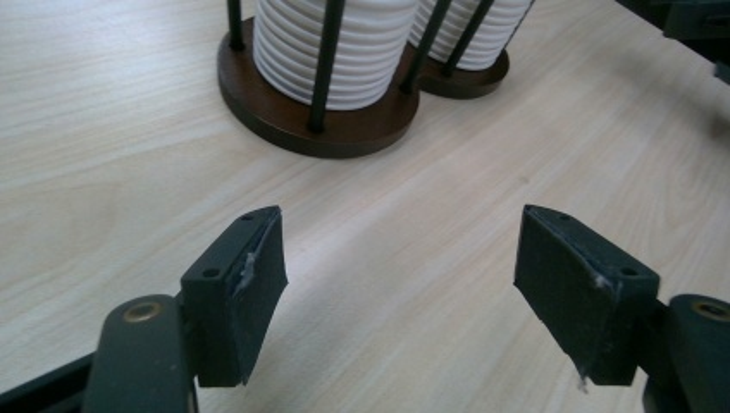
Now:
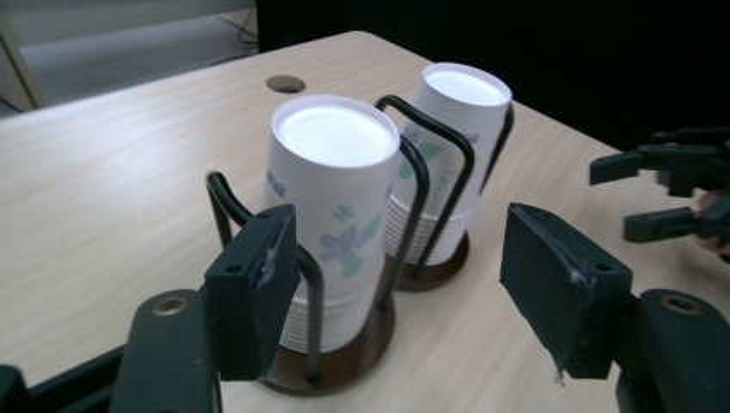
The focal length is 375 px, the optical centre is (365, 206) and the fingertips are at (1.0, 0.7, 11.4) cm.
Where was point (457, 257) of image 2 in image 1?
[493, 71]
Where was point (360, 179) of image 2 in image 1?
out of view
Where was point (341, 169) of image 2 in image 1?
out of view
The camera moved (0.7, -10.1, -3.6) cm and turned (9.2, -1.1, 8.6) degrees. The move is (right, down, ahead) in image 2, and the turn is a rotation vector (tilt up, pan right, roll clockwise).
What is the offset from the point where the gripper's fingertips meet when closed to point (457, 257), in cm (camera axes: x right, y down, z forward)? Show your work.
Match in image 1: (493, 71)
Lens distortion: small
Without the rotation = (493, 71) rotated by (-9.2, 1.1, -8.6) degrees = (478, 118)
Parallax in y = 118 - 257 = -139 px
Pixels from centre = 118 - 206 = -88 px
Depth = (focal length * move down - pixels from centre * move ahead) / parallax = (375 * (-10.1) - (-88) * (-3.6)) / (-139) = (-3787.5 - 316.8) / (-139) = -4104.3 / (-139) = 29.5 cm
Right of the camera = (x - centre x) * depth / focal length = (457 - 365) * 29.5 / 375 = 7.2 cm
Down from the camera = (y - centre y) * depth / focal length = (257 - 206) * 29.5 / 375 = 4.0 cm
From the fingertips = (right, down, depth) - fingertips = (7.2, 4.0, 29.5) - (1.0, 0.7, 11.4) = (6.2, 3.3, 18.1) cm
Between the fingers? no
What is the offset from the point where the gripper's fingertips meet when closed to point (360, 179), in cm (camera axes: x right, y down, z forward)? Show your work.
Match in image 1: out of view, so can't triangulate
Estimated depth ≈ 14.5 cm
Right of the camera = (x - centre x) * depth / focal length = (360 - 365) * 14.5 / 375 = -0.2 cm
Down from the camera = (y - centre y) * depth / focal length = (179 - 206) * 14.5 / 375 = -1.0 cm
From the fingertips = (right, down, depth) - fingertips = (-0.2, -1.0, 14.5) - (1.0, 0.7, 11.4) = (-1.2, -1.7, 3.1) cm
Between the fingers? no
